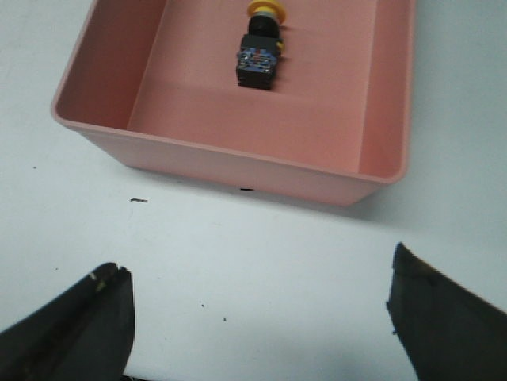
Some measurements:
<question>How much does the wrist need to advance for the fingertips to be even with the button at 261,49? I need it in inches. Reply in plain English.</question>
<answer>The approach depth from the fingertips to the button at 261,49 is about 11.1 in.</answer>
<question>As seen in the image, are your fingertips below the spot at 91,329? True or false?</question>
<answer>False.</answer>
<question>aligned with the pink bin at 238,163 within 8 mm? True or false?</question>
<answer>False</answer>
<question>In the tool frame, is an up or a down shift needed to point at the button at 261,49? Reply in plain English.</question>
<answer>In the tool frame, the vertical direction toward the button at 261,49 is up.</answer>
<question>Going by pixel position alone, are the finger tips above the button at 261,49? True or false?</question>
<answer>False.</answer>
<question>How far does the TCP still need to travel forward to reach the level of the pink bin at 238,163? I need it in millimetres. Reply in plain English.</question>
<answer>For the fingertips to be even with the pink bin at 238,163, the arm must advance 161 mm.</answer>
